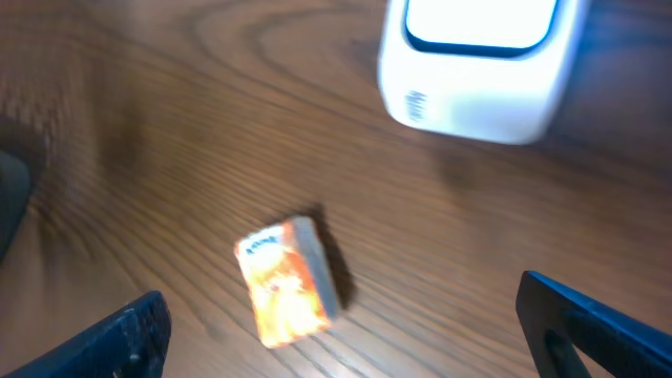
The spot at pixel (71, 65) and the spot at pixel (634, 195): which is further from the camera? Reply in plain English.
The spot at pixel (71, 65), by depth.
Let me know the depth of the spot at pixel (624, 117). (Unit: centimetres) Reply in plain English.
19.4 centimeters.
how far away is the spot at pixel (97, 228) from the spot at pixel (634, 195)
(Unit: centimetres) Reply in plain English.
Around 43.0 centimeters.
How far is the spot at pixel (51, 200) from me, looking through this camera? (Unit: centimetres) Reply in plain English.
I'd say 36.9 centimeters.
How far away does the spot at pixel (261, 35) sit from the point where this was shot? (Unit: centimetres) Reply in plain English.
I'd say 30.3 centimeters.
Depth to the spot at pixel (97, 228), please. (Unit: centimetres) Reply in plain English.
It's 33.6 centimeters away.
